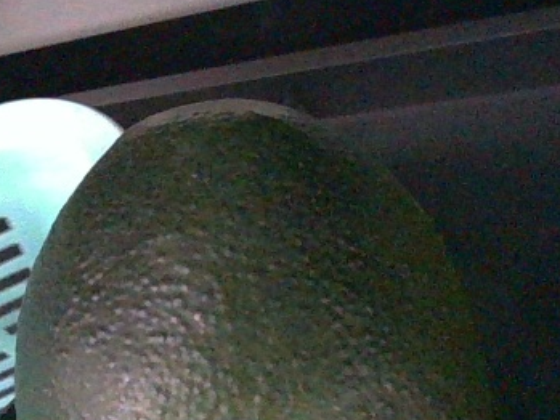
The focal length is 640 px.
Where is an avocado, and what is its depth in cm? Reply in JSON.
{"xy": [255, 401], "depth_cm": 5.8}
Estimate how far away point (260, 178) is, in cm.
6.3
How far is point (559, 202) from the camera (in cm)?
51.6
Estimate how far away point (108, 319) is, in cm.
6.2
